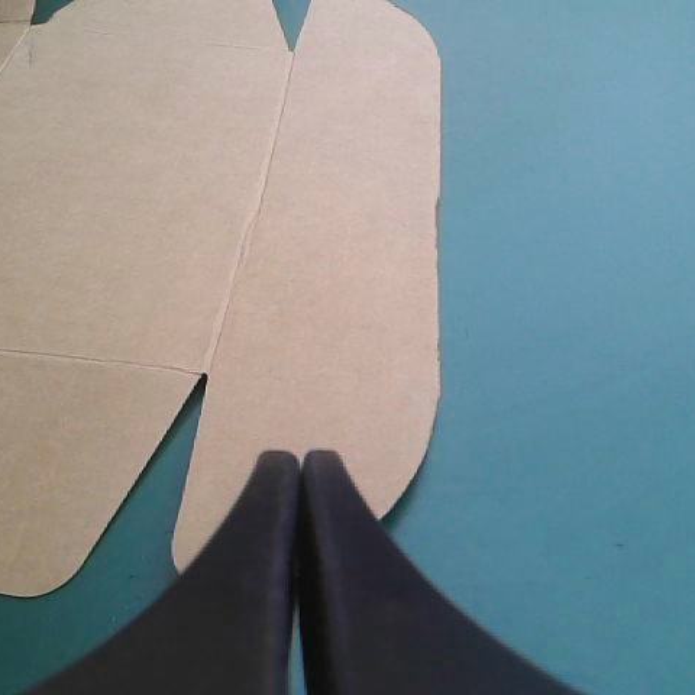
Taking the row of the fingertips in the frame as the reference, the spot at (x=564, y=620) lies below it.
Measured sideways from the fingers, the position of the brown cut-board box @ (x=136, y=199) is 0.083 meters to the left.
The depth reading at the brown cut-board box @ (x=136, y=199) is 0.376 meters.
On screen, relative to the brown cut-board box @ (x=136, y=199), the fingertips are lower.
